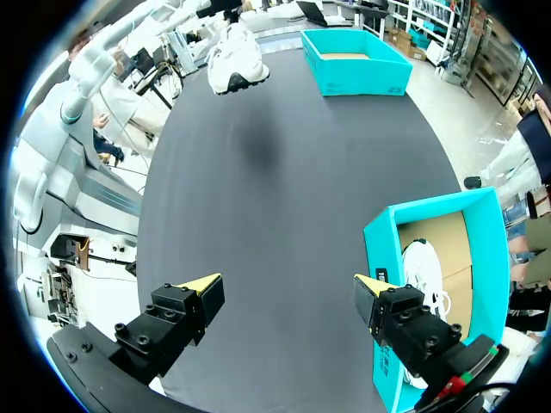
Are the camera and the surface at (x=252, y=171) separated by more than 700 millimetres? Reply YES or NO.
NO

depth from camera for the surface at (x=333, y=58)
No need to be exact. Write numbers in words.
Three hundred forty-two millimetres

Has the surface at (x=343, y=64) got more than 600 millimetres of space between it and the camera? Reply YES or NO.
NO

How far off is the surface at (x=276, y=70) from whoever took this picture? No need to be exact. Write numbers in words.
Five hundred sixty-eight millimetres

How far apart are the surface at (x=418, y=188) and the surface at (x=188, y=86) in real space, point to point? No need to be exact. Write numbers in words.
One thousand one hundred four millimetres

